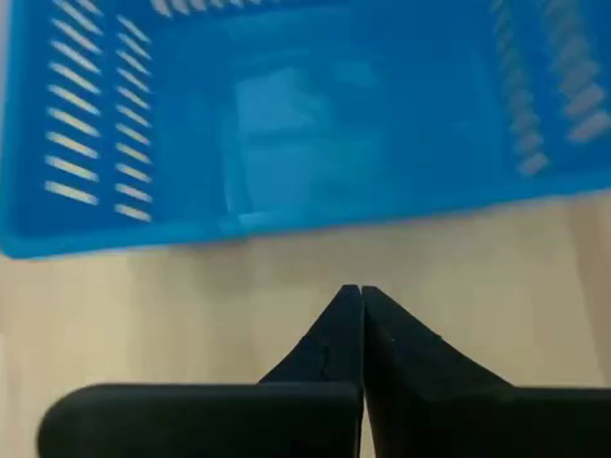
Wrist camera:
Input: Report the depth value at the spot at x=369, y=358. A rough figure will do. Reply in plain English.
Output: 83 millimetres, roughly.
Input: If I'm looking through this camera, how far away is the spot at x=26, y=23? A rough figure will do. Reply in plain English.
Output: Approximately 113 millimetres.
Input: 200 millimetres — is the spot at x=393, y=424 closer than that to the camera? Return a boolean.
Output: true
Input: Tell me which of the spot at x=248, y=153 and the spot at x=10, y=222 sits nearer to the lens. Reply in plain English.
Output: The spot at x=10, y=222 is the nearer one.
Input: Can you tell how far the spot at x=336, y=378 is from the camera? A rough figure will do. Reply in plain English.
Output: 60 millimetres or so.
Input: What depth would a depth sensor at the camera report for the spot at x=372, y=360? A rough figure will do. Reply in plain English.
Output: Around 82 millimetres.
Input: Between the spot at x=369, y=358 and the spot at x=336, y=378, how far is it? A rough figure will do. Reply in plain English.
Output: The distance is about 24 millimetres.
